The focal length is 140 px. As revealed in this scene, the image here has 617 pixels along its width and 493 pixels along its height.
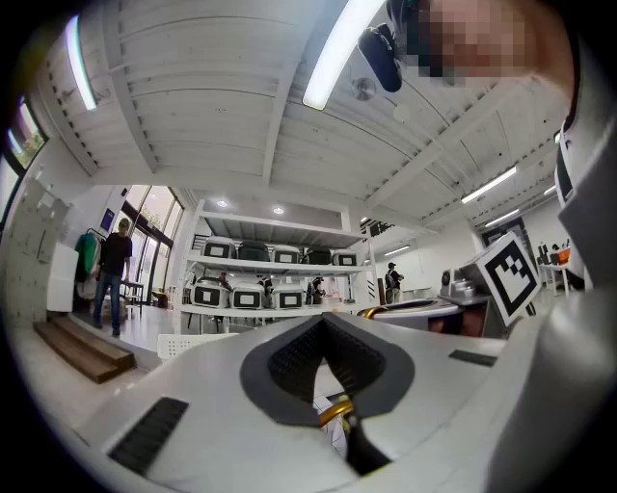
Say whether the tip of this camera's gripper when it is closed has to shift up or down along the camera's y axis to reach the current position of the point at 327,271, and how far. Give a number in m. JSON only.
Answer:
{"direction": "down", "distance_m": 0.252}

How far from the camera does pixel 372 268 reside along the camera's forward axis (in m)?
1.912

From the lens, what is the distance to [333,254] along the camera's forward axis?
5.959 ft

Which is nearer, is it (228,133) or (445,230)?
(228,133)

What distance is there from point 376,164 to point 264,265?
2.024 m

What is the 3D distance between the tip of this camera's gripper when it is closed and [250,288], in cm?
140.1

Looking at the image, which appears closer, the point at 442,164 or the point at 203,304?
the point at 203,304

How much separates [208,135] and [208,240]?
4.314 feet

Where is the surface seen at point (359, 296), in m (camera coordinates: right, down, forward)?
(0.666, 0.791, 2.085)

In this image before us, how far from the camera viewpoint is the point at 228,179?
1915 mm

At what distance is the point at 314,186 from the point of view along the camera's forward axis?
242.0 cm

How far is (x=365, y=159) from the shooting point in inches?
71.18

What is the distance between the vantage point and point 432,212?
307.2 centimetres

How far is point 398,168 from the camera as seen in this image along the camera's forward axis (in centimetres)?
188.9

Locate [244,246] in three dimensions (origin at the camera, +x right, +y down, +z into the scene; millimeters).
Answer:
(-729, 19, 1409)

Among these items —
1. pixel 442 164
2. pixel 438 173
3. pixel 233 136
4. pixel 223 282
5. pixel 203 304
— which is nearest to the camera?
pixel 203 304

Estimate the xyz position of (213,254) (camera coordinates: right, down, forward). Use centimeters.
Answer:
(-98.5, 10.3, 124.1)

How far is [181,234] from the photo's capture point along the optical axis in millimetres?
4212

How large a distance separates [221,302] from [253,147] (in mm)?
1833

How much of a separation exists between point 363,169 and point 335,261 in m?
1.442

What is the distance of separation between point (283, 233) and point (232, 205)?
10.774 feet

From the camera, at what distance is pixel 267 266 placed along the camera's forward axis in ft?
4.682

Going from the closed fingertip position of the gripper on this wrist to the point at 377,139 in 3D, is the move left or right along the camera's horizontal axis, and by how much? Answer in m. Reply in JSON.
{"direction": "right", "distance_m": 0.754}

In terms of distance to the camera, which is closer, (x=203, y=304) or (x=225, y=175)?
(x=203, y=304)

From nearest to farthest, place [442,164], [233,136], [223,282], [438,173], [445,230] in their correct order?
[223,282] → [233,136] → [442,164] → [438,173] → [445,230]

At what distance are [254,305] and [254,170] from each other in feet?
6.174

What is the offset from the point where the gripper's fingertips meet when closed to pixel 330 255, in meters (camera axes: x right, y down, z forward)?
(0.176, 0.087, 1.647)
